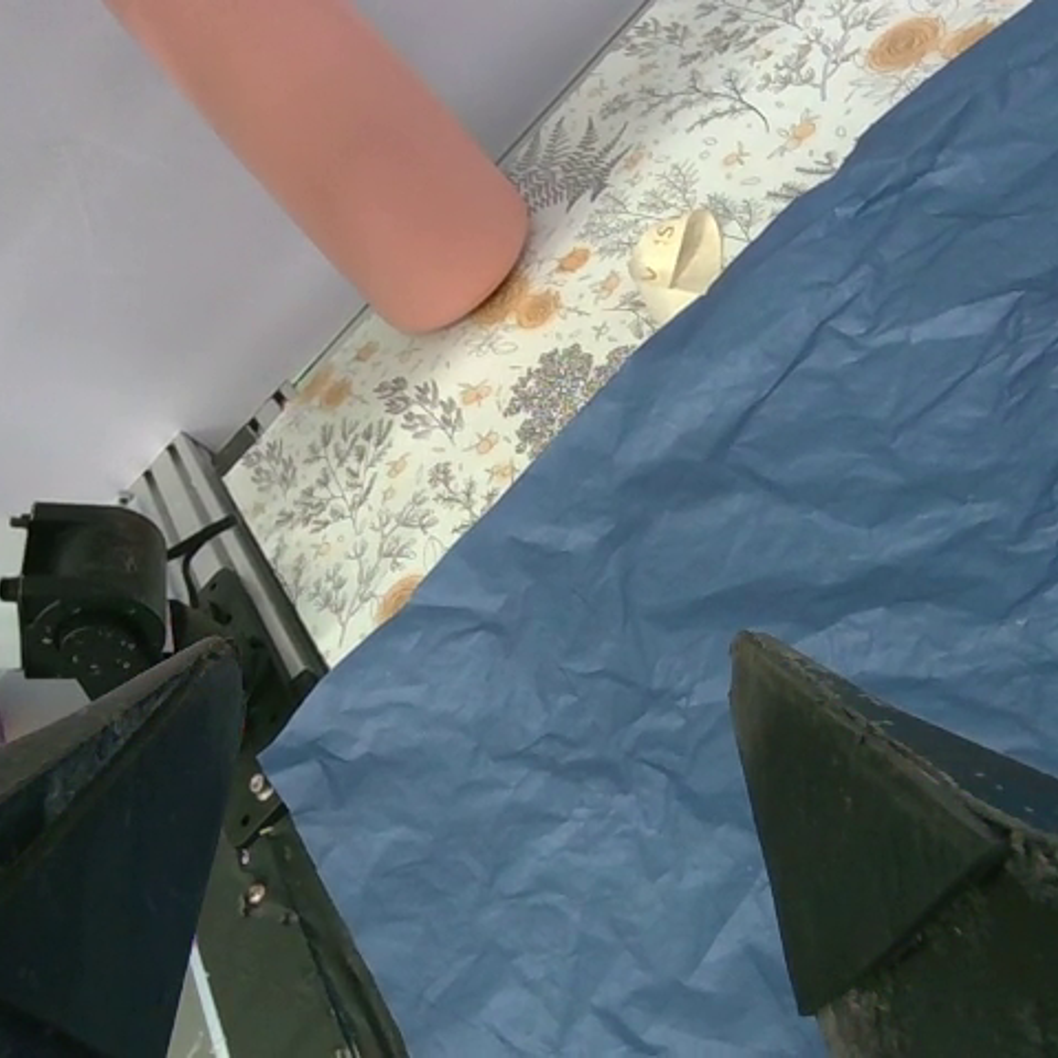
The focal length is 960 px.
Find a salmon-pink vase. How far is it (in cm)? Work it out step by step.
Location: (307, 93)
Edges: (261, 180), (400, 58)
Apparent size = sqrt((400 - 261)**2 + (180 - 58)**2) = 185 px
Actual size ~ 10.6 cm
Depth = focal length * actual size / apparent size = 960 * 10.6 / 185 = 55.0 cm
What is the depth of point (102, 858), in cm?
9.7
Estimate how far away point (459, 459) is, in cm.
55.3
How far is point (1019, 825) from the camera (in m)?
0.075
